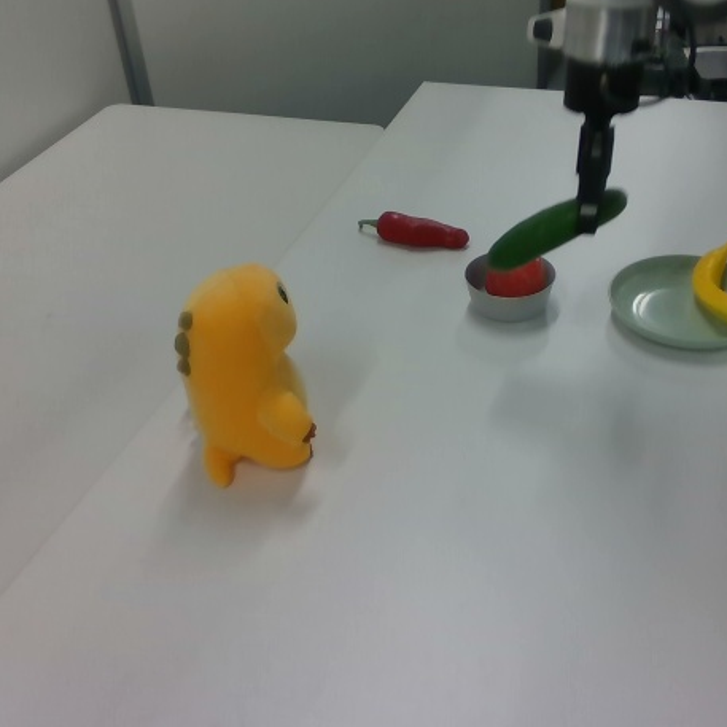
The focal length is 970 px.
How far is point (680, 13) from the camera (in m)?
0.82
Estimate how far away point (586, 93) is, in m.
0.95
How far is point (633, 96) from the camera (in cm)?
95.3
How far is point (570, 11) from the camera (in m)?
0.93
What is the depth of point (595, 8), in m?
0.91
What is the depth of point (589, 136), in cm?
96.2
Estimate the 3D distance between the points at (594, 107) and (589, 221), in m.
0.12
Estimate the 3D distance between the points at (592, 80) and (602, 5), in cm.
7.1
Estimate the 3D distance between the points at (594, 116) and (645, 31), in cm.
9.1
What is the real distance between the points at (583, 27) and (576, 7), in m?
0.02
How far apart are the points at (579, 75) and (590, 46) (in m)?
0.03
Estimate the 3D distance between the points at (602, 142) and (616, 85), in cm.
5.7
